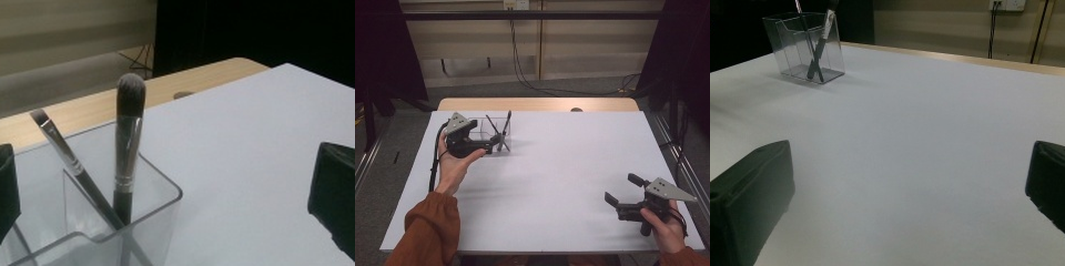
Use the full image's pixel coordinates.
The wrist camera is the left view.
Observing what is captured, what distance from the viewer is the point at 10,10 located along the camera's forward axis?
1.195 meters

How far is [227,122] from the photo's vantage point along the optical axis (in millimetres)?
412

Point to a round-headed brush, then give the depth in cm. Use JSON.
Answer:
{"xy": [130, 98], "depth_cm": 17.7}

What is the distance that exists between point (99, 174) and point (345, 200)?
140 mm

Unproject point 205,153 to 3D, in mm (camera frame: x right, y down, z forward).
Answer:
(30, 22, 349)

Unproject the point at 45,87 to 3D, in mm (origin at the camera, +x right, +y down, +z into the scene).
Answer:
(-780, -272, 1748)

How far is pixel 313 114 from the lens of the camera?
1.539 ft

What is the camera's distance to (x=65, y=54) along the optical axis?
1.495 m

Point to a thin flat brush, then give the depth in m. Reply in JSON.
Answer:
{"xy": [55, 138], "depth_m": 0.124}

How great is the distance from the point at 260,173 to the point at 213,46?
1181mm

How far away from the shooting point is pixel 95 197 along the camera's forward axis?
15.0 centimetres

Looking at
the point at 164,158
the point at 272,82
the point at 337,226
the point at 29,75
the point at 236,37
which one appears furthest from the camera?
the point at 29,75

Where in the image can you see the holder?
(150,206)

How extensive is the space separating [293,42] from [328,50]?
0.403ft

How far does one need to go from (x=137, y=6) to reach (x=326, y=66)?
1.064 metres

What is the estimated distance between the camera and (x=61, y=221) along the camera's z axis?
183mm

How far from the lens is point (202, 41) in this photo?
1.497 m

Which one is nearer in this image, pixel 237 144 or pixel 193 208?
pixel 193 208

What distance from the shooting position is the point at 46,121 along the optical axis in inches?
4.69
